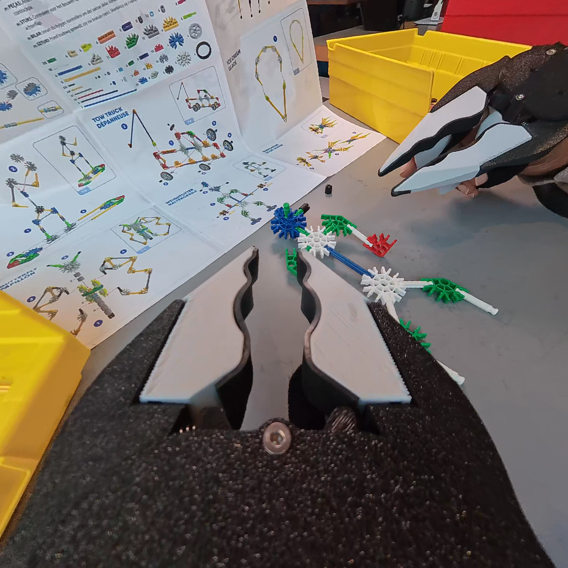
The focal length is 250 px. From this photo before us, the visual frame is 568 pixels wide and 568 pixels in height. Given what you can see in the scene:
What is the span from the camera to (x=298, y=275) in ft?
0.46

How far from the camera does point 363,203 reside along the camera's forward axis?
0.32 metres

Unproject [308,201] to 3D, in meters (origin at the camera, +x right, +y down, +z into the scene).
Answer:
(0.032, -0.107, 0.324)

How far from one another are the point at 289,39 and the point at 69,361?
49.2 centimetres

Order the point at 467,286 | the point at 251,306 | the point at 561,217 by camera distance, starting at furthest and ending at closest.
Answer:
the point at 561,217, the point at 467,286, the point at 251,306

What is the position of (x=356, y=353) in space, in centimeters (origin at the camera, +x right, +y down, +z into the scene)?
(2.2, 2.0, 7.6)

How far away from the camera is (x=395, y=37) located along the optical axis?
0.51 meters

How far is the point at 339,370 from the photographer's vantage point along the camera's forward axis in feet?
0.23

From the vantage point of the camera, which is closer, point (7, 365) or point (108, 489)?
point (108, 489)

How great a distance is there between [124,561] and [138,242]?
0.29 metres

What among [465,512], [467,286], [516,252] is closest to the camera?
[465,512]

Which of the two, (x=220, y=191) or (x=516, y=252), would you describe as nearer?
(x=516, y=252)

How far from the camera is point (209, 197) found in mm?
337

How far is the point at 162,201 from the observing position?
33.3 centimetres

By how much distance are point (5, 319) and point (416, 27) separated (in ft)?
4.03

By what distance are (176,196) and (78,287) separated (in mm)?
164

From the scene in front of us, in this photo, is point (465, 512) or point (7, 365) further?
point (7, 365)

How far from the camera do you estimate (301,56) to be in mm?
398

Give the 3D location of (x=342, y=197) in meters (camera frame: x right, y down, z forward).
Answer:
(0.075, -0.113, 0.325)

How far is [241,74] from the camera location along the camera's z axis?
14.02 inches

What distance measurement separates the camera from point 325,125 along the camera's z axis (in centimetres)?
45.9

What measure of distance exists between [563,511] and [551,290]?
6.62 inches

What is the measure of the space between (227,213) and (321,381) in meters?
0.28
